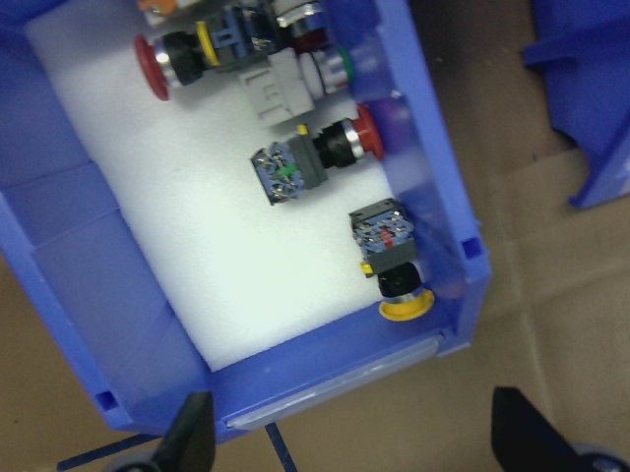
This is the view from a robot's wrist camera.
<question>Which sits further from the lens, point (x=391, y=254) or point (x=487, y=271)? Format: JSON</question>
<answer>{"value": "point (x=391, y=254)"}</answer>
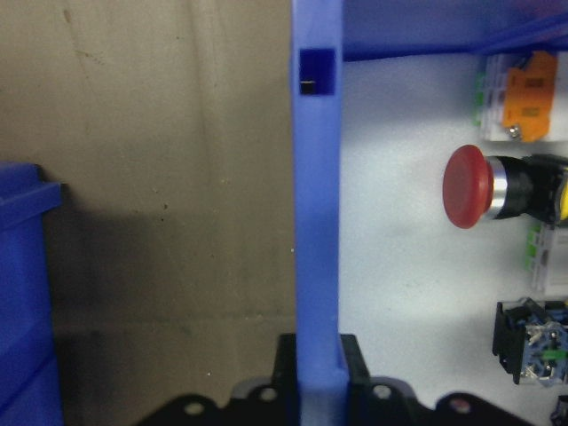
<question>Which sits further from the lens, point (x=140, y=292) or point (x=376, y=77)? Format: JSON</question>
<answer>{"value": "point (x=140, y=292)"}</answer>
